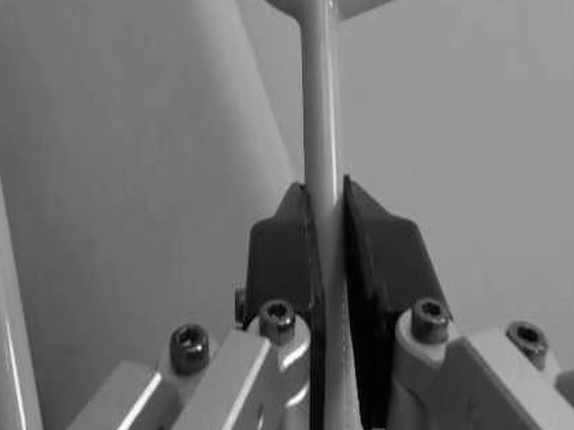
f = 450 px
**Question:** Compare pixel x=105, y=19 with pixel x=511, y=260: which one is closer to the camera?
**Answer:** pixel x=105, y=19

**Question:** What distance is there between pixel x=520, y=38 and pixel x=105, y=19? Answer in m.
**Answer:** 0.524 metres

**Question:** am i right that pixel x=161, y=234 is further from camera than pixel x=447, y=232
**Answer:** nope

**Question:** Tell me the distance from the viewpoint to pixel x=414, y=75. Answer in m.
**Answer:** 0.606 metres

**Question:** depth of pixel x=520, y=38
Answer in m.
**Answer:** 0.583 metres

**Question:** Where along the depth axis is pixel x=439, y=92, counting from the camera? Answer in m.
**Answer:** 0.605 metres

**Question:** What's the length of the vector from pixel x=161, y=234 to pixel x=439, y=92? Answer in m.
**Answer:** 0.392 metres

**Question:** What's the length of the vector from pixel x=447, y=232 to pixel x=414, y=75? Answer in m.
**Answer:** 0.171 metres

